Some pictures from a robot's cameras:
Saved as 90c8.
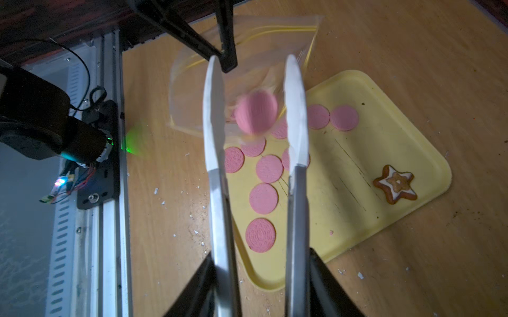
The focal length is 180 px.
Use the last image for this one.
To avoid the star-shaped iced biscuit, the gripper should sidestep left.
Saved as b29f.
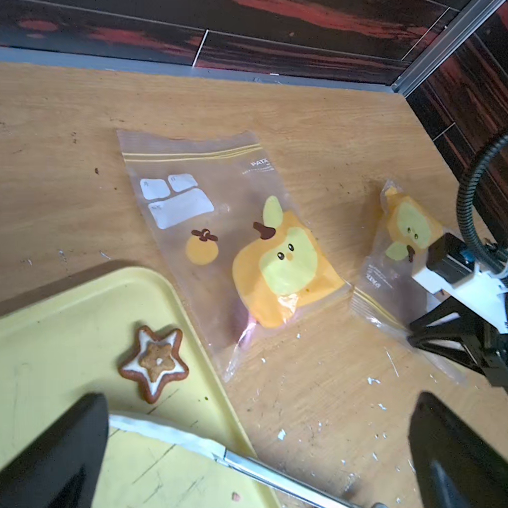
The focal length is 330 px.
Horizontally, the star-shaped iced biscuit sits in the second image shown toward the left.
